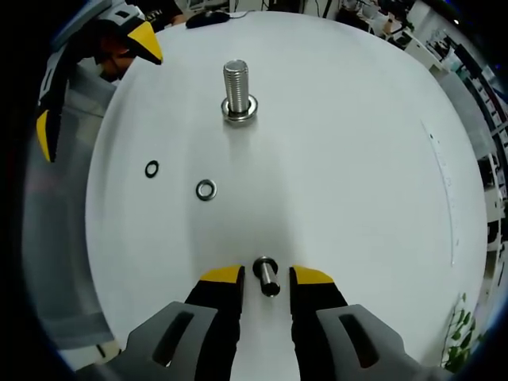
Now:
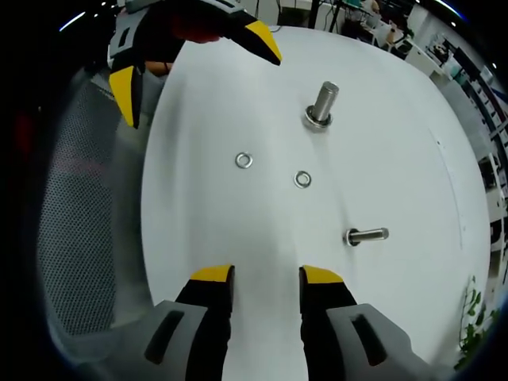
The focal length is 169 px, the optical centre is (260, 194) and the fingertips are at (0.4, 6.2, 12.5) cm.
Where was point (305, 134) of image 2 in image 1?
[224, 131]
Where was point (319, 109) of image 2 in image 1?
[232, 99]
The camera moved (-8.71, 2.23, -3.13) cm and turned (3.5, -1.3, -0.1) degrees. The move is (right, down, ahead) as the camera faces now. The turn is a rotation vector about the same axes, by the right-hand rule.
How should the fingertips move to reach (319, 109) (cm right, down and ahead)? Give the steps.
In image 1: (232, 99)
Lens distortion: too large to triangulate
Estimated depth: about 16.6 cm
Right of the camera: about 6.7 cm
Down from the camera: about -9.6 cm
Offset = (right, down, depth) - fingertips = (6.7, -9.6, 16.6) - (0.4, 6.2, 12.5) = (6.3, -15.8, 4.1) cm
Between the fingers? no
